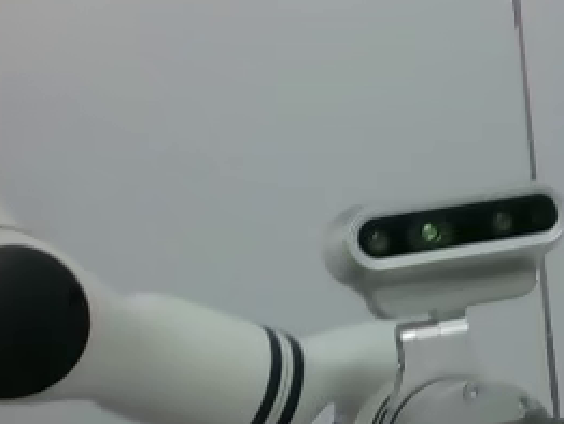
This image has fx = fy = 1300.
Q: What's the range from the camera to the point at (423,153)? (Unit: millimetres) Roughly is fine.
A: 865
Q: What distance is the point at (522,80) from the camera at? (Unit: millimetres) Roughly is fine.
A: 860
Q: I'd like the distance from the camera to the point at (173,220). (Unit: millimetres) Roughly is fine.
A: 877
Q: Could you check which is nearer to the camera, the point at (530,153) or the point at (416,349)?
A: point at (416,349)
Q: Are the camera and the point at (184,52) more than 400 millimetres apart? Reply YES or NO.
A: YES.
